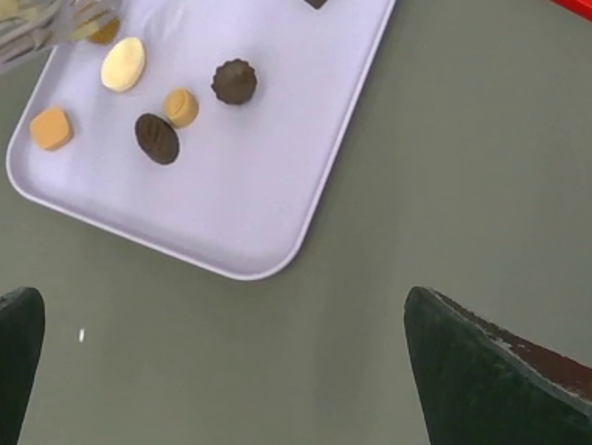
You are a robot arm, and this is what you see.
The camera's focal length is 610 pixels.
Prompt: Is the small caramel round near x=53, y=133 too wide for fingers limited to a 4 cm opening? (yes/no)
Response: No.

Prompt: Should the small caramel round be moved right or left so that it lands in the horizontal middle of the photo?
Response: Right.

